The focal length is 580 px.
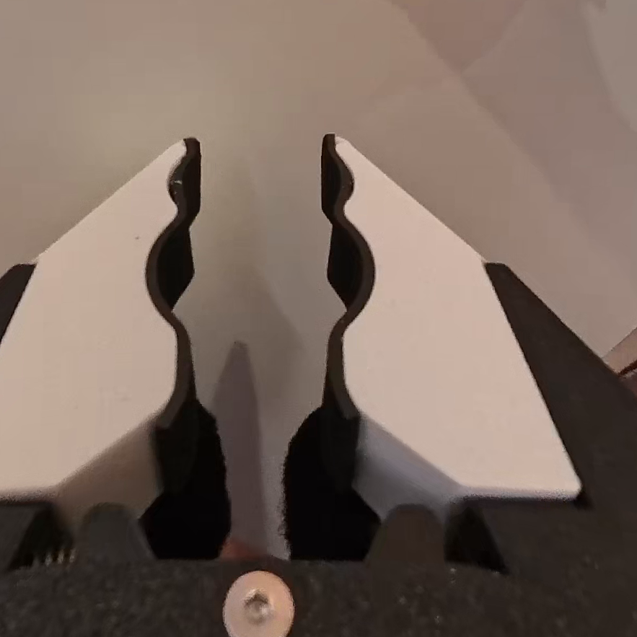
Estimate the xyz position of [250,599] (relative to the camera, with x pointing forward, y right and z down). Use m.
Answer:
(0.057, -0.006, 0.024)

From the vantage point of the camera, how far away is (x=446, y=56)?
0.274 metres

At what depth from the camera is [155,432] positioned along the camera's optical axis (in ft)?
0.234

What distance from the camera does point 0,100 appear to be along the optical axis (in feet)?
0.636

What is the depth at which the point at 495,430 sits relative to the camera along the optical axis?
0.075 meters

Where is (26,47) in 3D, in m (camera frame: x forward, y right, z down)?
(0.200, -0.113, -0.105)

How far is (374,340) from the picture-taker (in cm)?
8.4

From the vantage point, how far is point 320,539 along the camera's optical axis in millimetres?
211

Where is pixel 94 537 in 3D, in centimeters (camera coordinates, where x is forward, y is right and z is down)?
(6.1, -2.3, 2.1)

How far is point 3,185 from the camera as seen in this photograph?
190 millimetres

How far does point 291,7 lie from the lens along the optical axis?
0.247 metres

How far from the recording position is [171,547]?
0.194 metres
